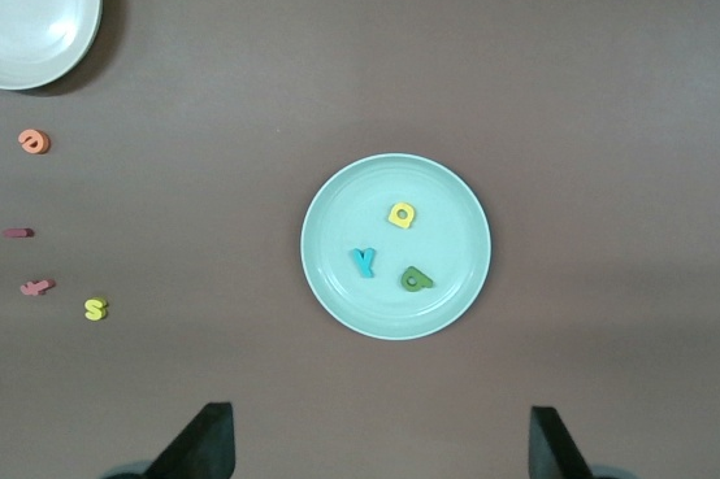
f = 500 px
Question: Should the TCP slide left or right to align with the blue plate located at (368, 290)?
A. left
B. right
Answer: A. left

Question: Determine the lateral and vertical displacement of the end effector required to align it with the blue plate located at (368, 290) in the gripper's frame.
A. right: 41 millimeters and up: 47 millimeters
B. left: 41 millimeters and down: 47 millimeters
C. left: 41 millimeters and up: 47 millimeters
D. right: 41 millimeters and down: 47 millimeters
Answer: B. left: 41 millimeters and down: 47 millimeters

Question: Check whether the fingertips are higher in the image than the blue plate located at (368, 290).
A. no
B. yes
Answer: A. no

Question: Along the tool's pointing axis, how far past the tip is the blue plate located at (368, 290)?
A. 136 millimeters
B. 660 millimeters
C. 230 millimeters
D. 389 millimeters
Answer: D. 389 millimeters

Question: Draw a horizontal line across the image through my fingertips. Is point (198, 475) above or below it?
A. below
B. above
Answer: A. below

